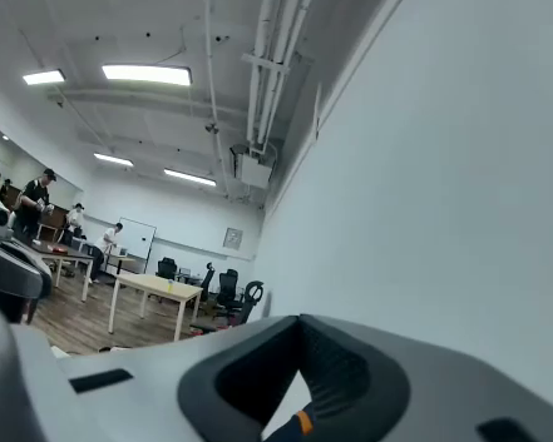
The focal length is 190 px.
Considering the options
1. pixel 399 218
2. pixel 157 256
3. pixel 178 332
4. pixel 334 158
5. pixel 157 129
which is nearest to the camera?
pixel 399 218

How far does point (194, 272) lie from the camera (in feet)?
15.76

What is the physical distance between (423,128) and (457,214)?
186 millimetres

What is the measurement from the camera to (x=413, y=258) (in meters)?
0.25

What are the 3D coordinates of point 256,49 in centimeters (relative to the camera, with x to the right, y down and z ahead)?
(-18.5, -130.0, 113.9)

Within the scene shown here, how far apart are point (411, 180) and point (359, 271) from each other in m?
0.22

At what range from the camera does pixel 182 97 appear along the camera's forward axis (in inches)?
101.57

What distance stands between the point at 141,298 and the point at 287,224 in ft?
13.78

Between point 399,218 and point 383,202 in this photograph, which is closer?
point 399,218

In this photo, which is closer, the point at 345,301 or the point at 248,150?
the point at 345,301

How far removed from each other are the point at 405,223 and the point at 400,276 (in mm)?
91

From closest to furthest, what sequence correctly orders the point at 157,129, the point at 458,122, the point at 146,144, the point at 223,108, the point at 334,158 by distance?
the point at 458,122
the point at 334,158
the point at 223,108
the point at 157,129
the point at 146,144

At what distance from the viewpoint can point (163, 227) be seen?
15.781 ft

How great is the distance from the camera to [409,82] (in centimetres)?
30.7

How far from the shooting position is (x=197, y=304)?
2.92 m

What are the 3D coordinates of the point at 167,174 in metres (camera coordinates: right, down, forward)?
(-2.978, -1.246, 4.749)

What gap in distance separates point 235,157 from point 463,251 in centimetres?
319.4

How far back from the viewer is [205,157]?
163.58 inches

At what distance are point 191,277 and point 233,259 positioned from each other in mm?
1201

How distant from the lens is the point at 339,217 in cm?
56.8

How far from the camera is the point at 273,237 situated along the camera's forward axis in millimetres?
2132

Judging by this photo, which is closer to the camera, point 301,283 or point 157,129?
point 301,283

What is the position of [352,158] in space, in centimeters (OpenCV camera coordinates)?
(24.2, -20.3, 55.5)
